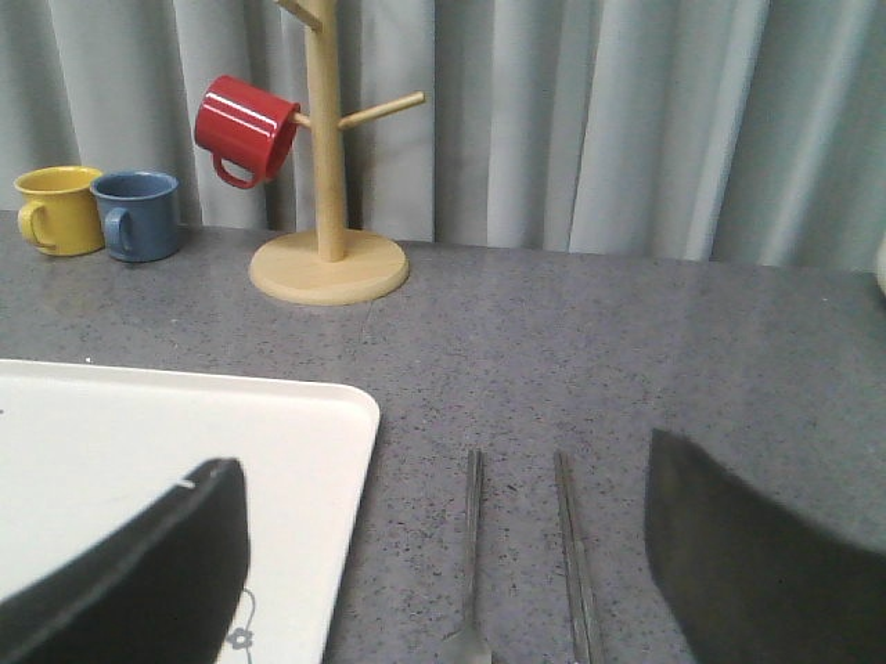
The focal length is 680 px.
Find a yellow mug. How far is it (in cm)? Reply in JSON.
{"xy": [60, 222], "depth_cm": 63.9}
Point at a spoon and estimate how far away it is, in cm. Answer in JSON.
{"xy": [465, 642], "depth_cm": 32.3}
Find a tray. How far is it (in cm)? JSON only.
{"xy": [97, 439], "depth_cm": 43.1}
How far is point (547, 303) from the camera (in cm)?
61.5
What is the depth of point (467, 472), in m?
0.423
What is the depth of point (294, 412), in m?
0.461
